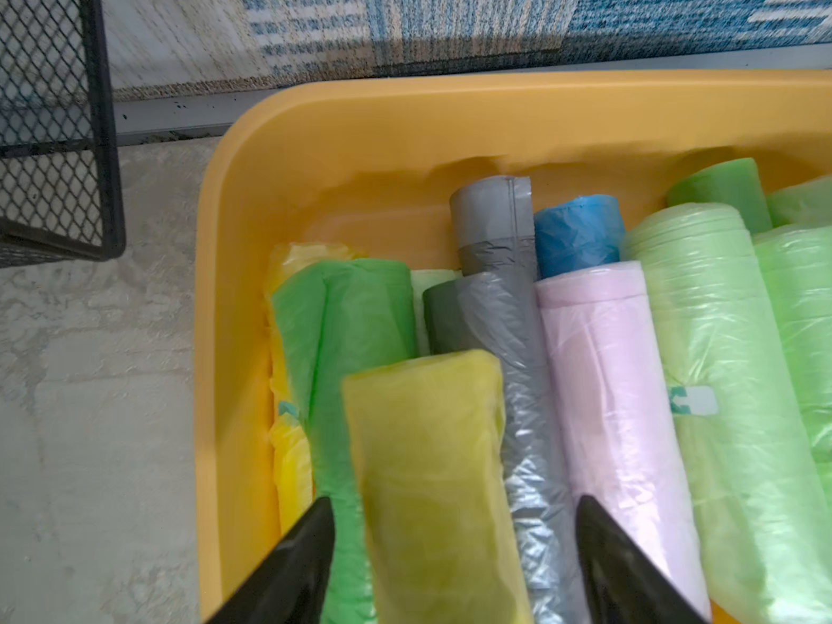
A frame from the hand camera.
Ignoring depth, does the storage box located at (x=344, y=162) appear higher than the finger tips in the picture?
Yes.

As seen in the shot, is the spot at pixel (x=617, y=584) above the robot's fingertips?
No.

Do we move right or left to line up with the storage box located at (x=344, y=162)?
Left.

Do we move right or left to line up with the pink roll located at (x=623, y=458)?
Right.

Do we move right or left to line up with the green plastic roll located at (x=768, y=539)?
Right.

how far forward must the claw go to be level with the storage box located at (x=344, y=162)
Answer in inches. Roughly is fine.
5 inches.

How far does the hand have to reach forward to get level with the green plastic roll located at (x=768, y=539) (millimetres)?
15 millimetres.

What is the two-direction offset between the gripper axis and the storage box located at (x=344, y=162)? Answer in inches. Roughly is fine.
Left 2 inches and up 3 inches.

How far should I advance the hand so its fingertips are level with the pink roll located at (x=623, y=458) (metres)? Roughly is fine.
0.03 metres.

